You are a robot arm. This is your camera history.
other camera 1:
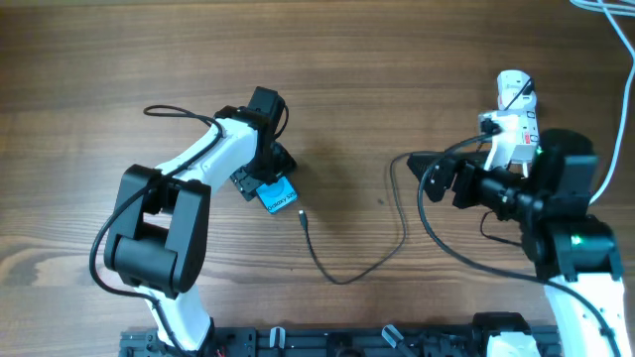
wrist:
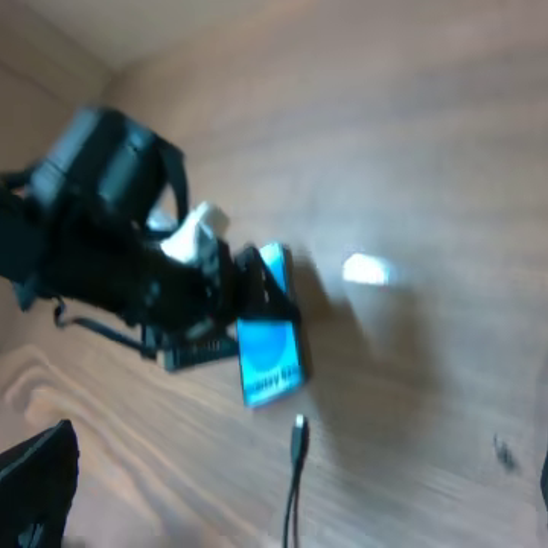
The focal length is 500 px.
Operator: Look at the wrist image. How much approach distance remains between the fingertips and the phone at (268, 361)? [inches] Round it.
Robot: Roughly 11 inches.
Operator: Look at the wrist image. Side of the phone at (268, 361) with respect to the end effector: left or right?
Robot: Left.
